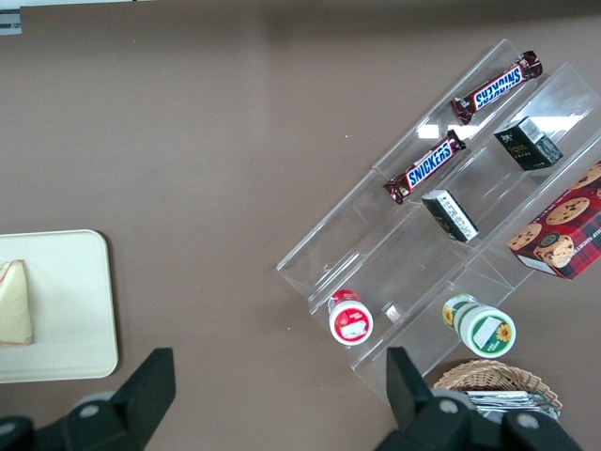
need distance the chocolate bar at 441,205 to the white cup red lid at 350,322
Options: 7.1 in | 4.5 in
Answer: 7.1 in
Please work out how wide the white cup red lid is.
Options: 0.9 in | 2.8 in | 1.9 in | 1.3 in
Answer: 1.9 in
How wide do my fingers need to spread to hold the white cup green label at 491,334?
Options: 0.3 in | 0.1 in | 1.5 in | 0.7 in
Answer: 1.5 in
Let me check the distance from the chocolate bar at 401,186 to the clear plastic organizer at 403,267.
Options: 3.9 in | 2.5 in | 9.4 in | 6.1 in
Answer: 6.1 in
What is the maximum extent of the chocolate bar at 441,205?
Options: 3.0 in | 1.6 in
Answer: 3.0 in
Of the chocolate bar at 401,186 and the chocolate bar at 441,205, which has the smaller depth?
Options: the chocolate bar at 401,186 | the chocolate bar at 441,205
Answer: the chocolate bar at 441,205
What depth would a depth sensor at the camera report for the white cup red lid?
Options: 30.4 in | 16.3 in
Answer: 16.3 in
